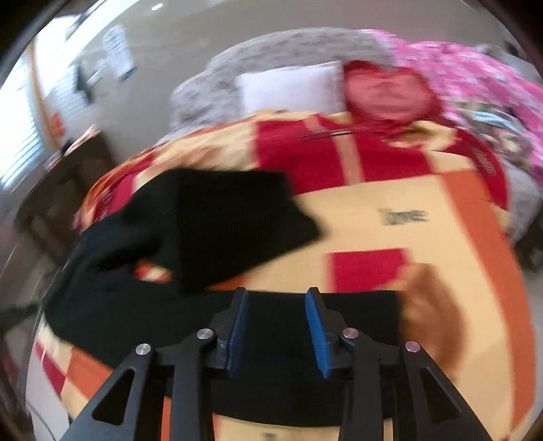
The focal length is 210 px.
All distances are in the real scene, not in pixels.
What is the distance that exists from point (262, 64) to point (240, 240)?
0.874 m

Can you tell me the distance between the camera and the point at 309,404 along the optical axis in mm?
116

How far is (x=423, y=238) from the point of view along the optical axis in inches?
7.41

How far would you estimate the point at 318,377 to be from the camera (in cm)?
12.7

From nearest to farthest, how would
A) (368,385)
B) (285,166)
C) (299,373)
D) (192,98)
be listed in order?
(368,385) < (299,373) < (285,166) < (192,98)

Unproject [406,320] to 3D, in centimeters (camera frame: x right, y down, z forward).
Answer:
(11.3, 6.7, 14.3)

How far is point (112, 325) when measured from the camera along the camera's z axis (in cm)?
17.8

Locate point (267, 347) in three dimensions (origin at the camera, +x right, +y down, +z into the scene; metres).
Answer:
(-0.004, 0.083, 0.149)

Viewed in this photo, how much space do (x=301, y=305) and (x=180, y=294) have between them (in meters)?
0.124

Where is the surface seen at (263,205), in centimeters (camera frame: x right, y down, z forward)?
(-1.1, -3.9, 23.1)

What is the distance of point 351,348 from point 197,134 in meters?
0.547

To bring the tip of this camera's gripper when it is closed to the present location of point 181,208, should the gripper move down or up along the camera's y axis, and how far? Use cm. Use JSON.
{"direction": "up", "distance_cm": 6.6}

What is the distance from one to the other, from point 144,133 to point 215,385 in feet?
5.426

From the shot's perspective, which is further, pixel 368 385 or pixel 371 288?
pixel 371 288

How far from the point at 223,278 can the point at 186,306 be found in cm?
4.8

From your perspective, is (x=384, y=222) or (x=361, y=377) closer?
(x=361, y=377)

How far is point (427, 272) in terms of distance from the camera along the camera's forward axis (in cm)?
16.3

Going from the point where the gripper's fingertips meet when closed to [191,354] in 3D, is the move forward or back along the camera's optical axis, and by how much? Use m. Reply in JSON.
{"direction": "back", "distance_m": 0.066}

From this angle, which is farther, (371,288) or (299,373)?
(371,288)

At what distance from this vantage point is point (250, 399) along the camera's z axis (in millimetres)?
125

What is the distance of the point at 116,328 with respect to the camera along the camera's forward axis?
6.94 inches

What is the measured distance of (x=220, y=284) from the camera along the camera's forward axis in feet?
0.692

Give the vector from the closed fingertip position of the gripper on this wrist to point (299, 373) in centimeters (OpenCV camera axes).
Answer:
(1.8, 6.2, 0.2)

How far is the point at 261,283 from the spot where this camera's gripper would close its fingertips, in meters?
0.074

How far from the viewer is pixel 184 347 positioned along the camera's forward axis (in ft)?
0.218

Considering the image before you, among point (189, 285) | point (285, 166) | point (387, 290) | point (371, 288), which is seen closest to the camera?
point (387, 290)

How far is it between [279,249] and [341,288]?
7.6 centimetres
